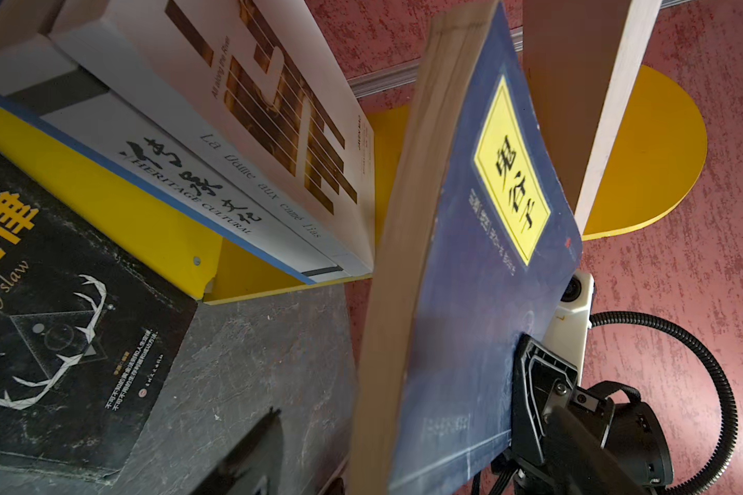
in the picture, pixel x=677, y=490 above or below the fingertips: below
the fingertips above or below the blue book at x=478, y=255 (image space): below
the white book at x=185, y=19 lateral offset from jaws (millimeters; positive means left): +103
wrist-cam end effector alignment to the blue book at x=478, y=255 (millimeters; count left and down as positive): (-23, -28)
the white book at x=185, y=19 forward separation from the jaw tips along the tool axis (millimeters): 123
